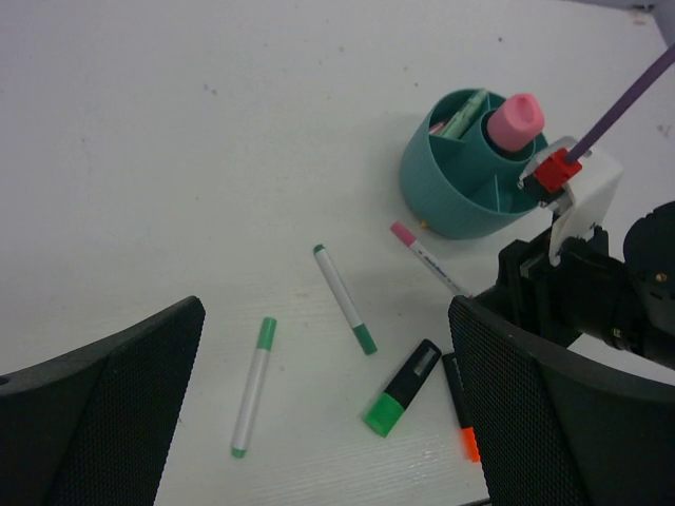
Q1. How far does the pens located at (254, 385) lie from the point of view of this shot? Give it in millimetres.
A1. Around 369 mm.

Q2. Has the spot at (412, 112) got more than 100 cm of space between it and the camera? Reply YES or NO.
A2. NO.

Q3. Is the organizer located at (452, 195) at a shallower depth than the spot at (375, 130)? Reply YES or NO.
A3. YES.

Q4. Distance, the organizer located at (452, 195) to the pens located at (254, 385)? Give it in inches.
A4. Around 10.0 in.

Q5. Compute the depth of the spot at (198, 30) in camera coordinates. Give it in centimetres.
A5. Around 48.0 cm.

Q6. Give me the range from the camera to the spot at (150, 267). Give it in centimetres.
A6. Around 38.2 cm.

